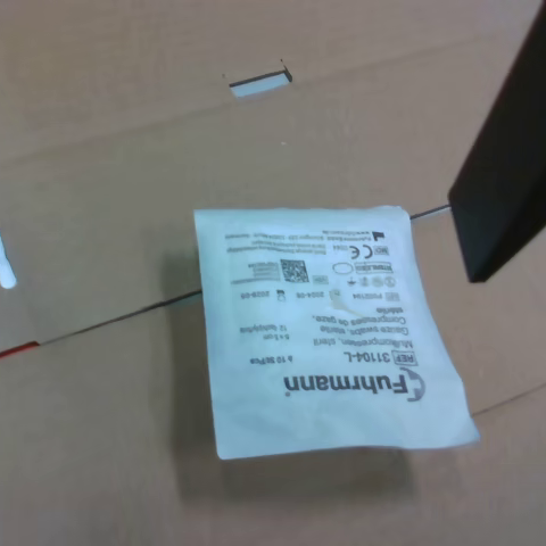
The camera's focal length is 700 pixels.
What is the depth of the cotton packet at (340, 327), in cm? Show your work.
Physical size ≈ 7.0 cm
Endpoints: (208, 335), (434, 323)
Size in the image = √((434 − 208)² + (335 − 323)²) = 226 px
Depth = focal length × physical size / size in the image = 700 × 7.0 / 226 = 21.7 cm
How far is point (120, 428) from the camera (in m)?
0.214
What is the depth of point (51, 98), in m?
0.275
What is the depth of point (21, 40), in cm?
28.8
